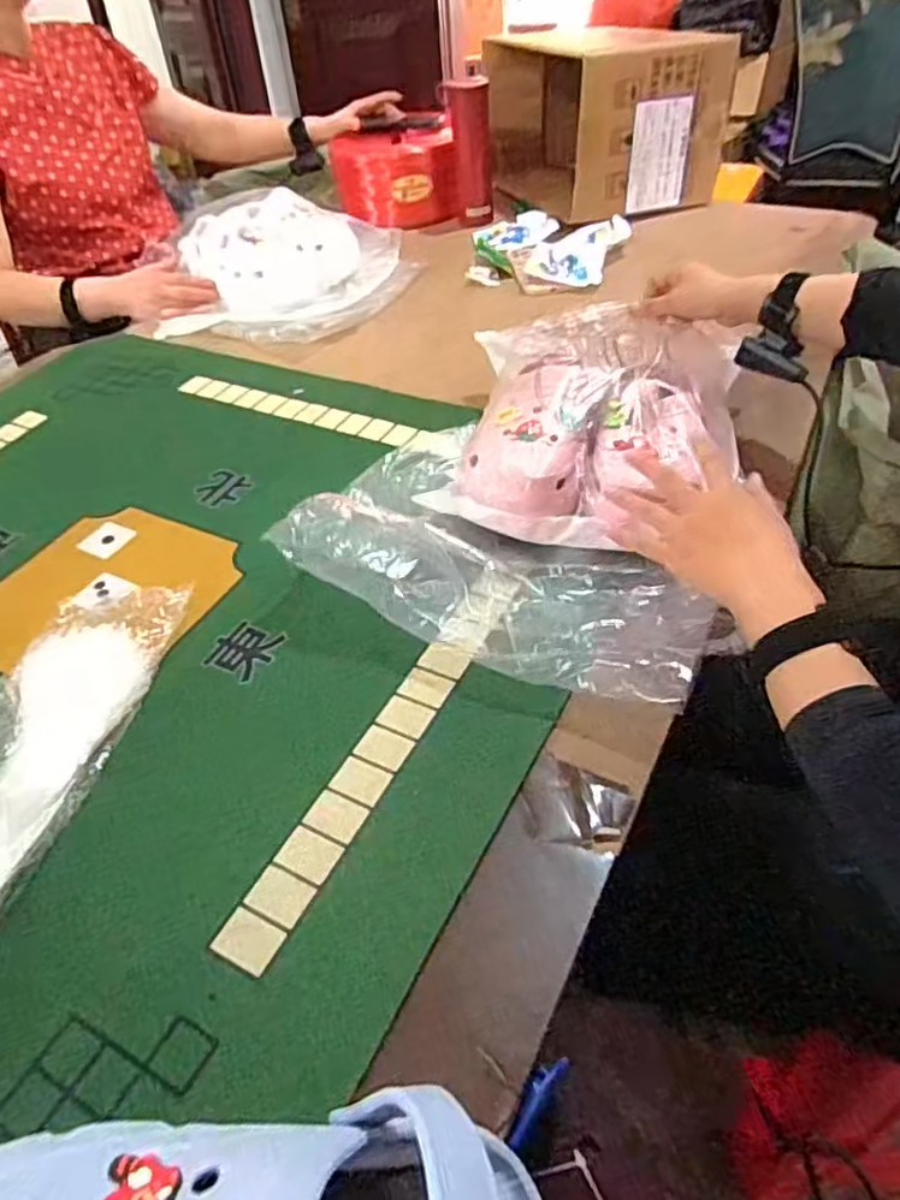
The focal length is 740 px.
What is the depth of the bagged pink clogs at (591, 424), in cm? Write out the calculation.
Edge pixels: (454, 471), (739, 471)
Physical span ≈ 28.5 cm
Apparent span = 739 - 454 = 285 px
Depth = focal length × physical span / apparent span = 740 × 28.5 / 285 = 74.0 cm
